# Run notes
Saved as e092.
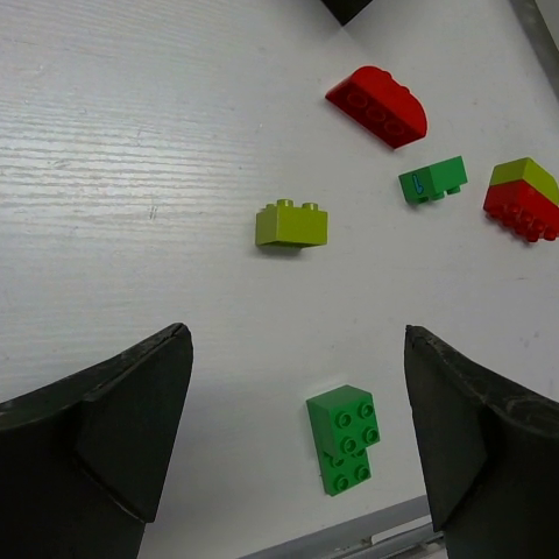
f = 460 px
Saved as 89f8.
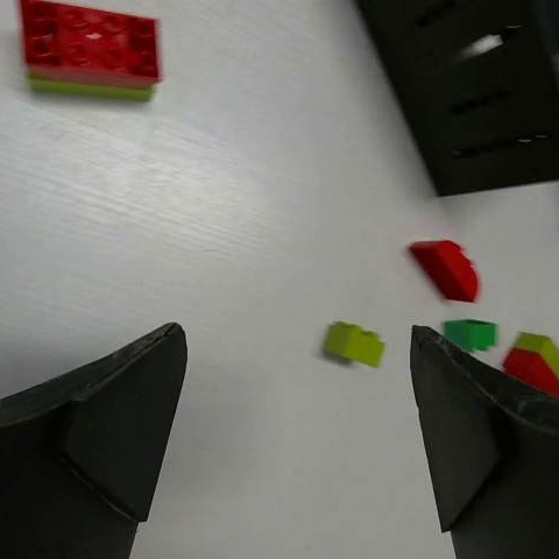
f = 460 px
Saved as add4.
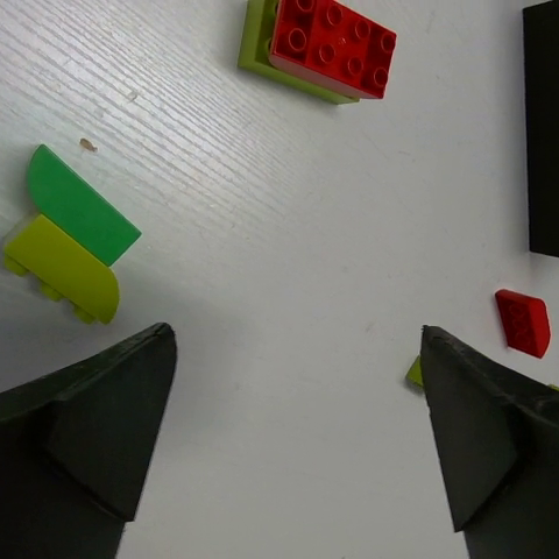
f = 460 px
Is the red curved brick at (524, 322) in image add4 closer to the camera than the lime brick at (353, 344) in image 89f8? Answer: Nope.
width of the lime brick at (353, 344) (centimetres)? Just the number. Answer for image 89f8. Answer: 2.3
